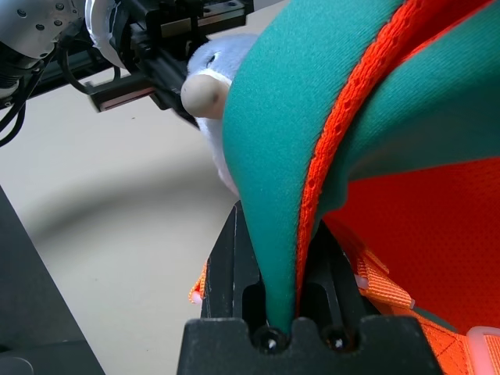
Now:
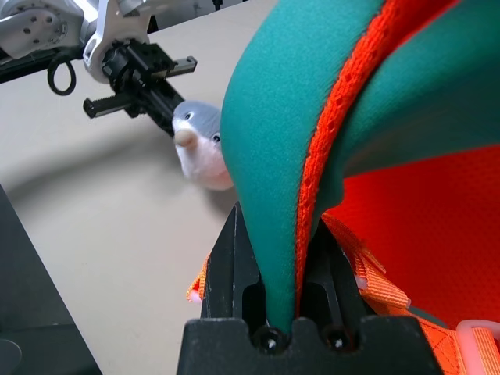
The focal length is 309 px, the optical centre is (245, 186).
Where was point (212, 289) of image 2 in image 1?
on the gripper
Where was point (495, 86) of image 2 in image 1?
on the gripper
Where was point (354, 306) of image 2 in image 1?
on the gripper
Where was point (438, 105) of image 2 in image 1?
on the gripper
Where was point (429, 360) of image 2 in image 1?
on the gripper
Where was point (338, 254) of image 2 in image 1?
on the gripper
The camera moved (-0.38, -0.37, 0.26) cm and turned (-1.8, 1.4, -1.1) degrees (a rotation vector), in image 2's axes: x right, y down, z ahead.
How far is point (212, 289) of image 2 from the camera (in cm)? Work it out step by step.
Same point in image 1: it moves with the camera, so can't triangulate
Depth by eye ≈ 7.8 cm
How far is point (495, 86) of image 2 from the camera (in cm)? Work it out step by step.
Same point in image 1: it moves with the camera, so can't triangulate
Depth by eye ≈ 7.3 cm
